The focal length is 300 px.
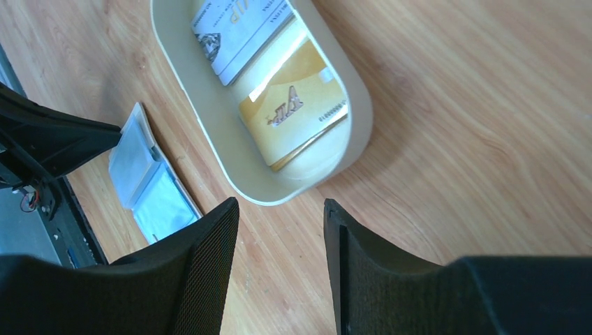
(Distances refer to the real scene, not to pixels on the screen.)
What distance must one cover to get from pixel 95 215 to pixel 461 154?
46.6cm

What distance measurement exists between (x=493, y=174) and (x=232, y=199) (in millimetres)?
134

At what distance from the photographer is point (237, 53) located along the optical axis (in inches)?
8.87

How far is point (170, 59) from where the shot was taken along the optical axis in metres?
0.216

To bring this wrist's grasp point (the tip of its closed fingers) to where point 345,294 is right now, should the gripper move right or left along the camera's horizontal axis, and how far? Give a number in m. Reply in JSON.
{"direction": "right", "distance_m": 0.021}

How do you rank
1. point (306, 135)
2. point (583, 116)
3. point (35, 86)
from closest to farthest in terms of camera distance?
point (583, 116)
point (306, 135)
point (35, 86)

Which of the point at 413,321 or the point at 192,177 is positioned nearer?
the point at 413,321

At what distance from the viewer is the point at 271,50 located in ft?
0.694

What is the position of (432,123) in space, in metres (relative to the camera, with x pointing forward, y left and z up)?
(0.168, -0.078, 0.024)

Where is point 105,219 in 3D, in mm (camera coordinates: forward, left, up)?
(415, 262, -75)

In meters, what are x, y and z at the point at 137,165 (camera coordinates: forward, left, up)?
(0.324, 0.168, 0.001)

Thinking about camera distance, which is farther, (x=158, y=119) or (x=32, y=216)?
(x=32, y=216)

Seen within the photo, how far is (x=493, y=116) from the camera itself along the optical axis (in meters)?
0.151

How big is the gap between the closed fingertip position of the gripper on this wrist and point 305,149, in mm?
72

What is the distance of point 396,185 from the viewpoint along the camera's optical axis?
18.4 centimetres

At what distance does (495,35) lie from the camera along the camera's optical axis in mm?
146

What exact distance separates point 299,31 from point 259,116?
6.6 centimetres

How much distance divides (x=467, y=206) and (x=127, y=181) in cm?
33.3

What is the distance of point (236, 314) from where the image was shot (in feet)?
0.941

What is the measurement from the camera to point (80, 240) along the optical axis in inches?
18.58

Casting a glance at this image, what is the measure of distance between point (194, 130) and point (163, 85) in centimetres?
6.1

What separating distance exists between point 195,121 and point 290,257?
0.151 metres

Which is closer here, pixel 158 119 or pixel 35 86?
pixel 158 119

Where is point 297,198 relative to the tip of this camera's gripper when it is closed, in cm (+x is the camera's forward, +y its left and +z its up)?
(7.8, -0.9, -0.5)

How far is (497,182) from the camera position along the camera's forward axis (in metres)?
0.155

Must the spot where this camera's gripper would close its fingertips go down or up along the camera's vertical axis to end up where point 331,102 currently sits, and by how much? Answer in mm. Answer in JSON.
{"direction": "up", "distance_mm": 60}

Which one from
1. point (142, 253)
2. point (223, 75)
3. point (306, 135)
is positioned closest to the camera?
point (142, 253)
